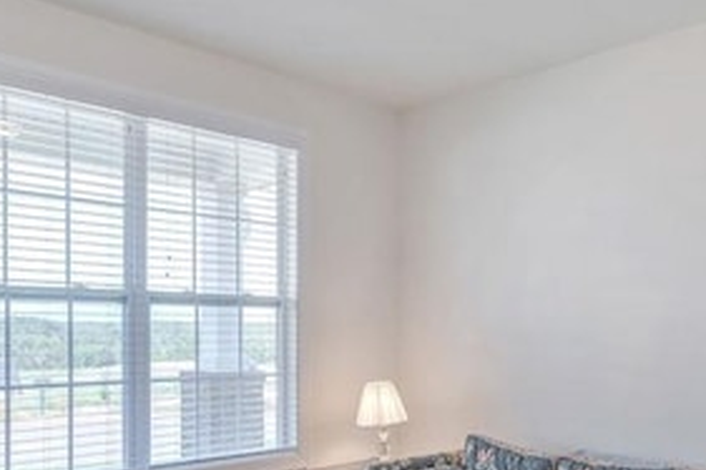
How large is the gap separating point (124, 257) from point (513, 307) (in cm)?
209

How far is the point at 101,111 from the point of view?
3.82 m

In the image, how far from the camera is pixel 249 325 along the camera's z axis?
4265mm

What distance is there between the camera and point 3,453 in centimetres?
336

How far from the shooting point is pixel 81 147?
3.74 m

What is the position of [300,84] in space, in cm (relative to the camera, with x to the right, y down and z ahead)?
(-28, -85, 460)

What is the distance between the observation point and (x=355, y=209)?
15.8 feet

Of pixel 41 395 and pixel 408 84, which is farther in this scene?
pixel 408 84

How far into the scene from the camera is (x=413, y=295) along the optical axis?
4887 mm

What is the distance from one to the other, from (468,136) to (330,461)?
7.01 feet

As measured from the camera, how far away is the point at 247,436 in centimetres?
417

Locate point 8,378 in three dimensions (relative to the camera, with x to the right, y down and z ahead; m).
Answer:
(-1.49, 0.64, 3.42)

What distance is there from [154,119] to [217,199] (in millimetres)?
505

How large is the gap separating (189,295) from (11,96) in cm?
120

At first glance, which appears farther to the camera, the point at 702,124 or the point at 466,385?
the point at 466,385

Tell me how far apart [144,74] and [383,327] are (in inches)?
80.6

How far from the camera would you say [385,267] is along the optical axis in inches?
195

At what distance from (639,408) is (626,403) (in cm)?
7

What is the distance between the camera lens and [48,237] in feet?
11.8

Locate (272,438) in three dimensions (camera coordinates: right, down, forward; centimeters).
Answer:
(-45, 117, 427)
